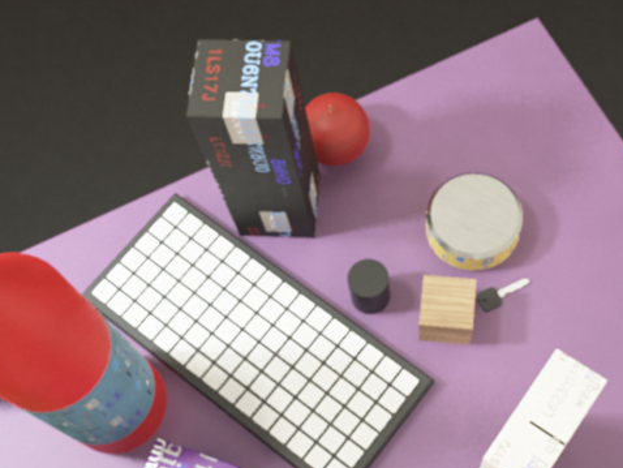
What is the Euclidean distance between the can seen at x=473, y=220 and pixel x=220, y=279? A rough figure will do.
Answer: around 0.23 m
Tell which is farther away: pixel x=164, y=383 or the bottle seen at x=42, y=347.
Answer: pixel x=164, y=383
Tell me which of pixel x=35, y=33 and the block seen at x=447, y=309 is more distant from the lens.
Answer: pixel x=35, y=33
